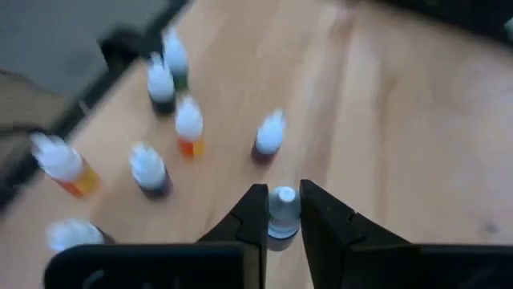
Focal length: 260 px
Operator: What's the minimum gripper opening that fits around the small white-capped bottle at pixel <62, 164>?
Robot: 1.8 cm
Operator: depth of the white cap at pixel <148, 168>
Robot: 14.1 cm
